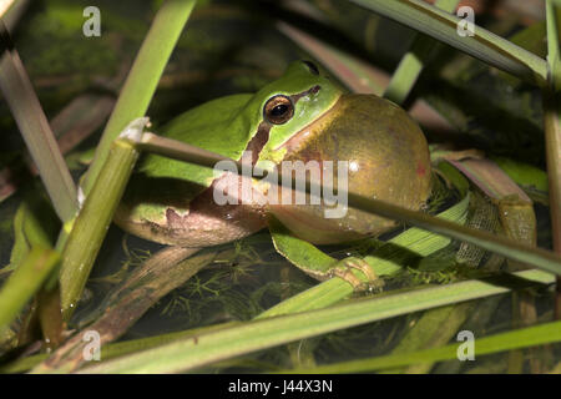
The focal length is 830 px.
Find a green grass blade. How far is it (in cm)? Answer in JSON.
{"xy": [297, 327], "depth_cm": 10.2}
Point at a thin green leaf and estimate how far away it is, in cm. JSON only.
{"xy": [377, 263], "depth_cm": 12.7}
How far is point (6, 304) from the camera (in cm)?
9.0
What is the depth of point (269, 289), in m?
0.132
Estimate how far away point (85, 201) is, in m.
0.108
